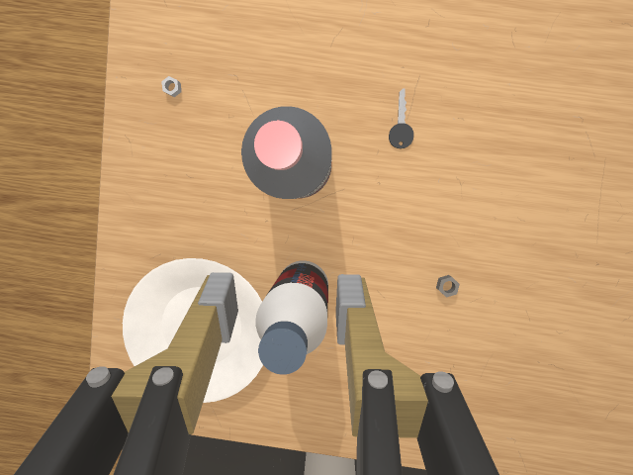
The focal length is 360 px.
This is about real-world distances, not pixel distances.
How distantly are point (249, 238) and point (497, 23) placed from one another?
32.6cm

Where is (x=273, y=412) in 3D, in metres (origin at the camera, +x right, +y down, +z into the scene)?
(-0.049, 0.197, 0.403)

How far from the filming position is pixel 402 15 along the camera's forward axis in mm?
350

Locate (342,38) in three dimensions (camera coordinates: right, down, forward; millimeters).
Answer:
(26, -198, 355)

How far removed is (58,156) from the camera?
3.755 ft

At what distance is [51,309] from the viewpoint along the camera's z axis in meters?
1.204

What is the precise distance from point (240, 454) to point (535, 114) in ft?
2.270

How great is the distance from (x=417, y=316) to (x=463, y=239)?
0.094m

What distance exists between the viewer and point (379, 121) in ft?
1.188

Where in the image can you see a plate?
(167, 310)

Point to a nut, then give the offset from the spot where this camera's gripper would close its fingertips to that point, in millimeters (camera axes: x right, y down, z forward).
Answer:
(449,291), offset (150, 37, 251)

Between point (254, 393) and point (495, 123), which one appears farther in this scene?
point (254, 393)

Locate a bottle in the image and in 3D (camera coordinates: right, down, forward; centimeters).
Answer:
[286, 152], at (-1.9, -5.4, 22.7)

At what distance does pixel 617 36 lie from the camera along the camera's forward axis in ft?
1.129

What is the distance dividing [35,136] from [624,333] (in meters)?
1.503

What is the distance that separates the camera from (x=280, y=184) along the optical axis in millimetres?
259

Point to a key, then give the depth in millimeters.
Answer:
[401,128], 359 millimeters

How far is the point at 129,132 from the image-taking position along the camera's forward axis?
37.4 centimetres

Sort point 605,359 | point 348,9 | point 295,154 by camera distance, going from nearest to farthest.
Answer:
point 295,154, point 348,9, point 605,359

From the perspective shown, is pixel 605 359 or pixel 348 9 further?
pixel 605 359

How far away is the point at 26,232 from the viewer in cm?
117.7
